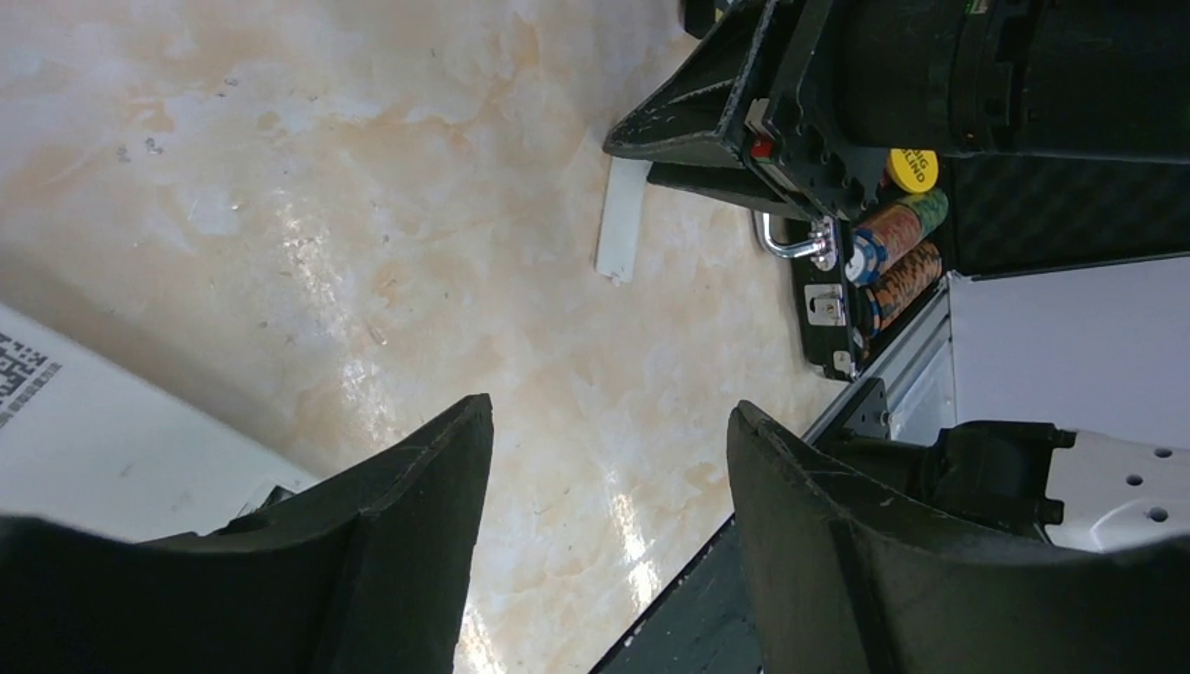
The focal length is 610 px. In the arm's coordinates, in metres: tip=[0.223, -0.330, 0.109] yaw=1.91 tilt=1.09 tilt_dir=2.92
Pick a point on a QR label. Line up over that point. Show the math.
QR label: pixel (27, 365)
Spot straight below the gripper: (412, 387)
Gap right in the picture ≈ -0.102 m
Gap up in the picture ≈ 0.013 m
Picture right, in the arm's axes = (cos(yaw), sin(yaw)) = (cos(1.91), sin(1.91)) = (-0.333, 0.943)
Picture up, in the arm's axes = (-sin(yaw), cos(yaw)) = (-0.943, -0.333)
Move = gap right * picture right + gap up * picture up = -0.102 * (-0.333, 0.943) + 0.013 * (-0.943, -0.333) = (0.022, -0.101) m
Goal = tip + move = (0.223, -0.330) + (0.022, -0.101) = (0.245, -0.431) m
Distance to move = sqrt(0.022^2 + (-0.101)^2) = 0.103 m
Lined up before moving (within 0.02 m)? 0.103 >= 0.02, so no
